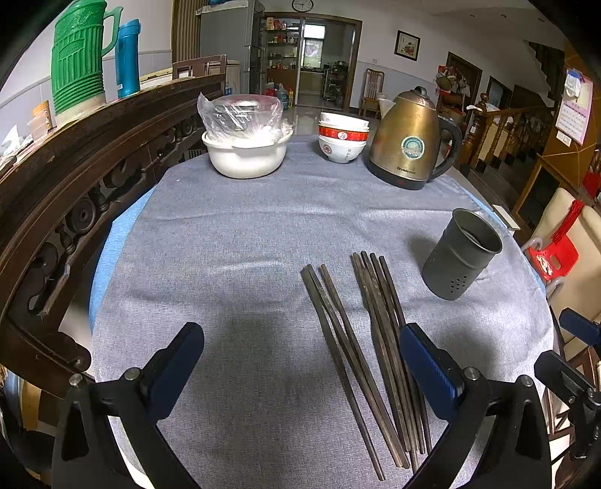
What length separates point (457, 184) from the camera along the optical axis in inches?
18.31

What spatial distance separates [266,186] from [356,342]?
0.263 metres

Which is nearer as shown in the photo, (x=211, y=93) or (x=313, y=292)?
(x=313, y=292)

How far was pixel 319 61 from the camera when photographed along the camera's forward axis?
3.338m

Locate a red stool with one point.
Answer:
[551,256]

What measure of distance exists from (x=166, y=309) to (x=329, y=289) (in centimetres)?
15.8

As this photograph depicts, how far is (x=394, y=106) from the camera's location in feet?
1.174

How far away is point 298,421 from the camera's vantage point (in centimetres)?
13.9

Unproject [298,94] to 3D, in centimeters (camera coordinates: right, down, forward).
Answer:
(-2.0, -334.8, 387.9)

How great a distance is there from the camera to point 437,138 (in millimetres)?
355

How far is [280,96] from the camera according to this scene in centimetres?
325.3

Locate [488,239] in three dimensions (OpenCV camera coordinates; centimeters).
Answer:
(20.9, -2.1, 19.2)

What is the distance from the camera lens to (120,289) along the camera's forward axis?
0.192 m

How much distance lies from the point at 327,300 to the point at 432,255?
12.9cm

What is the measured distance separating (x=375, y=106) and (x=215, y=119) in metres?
4.368

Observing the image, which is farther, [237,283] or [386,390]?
[237,283]

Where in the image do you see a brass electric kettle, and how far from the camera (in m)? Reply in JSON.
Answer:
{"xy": [409, 143], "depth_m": 0.364}

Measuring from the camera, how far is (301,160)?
425 millimetres

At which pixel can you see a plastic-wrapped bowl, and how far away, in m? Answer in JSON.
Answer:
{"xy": [246, 145], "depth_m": 0.332}

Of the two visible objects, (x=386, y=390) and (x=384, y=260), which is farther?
(x=384, y=260)

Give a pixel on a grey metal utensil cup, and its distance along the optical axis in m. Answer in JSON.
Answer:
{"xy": [459, 254], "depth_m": 0.190}
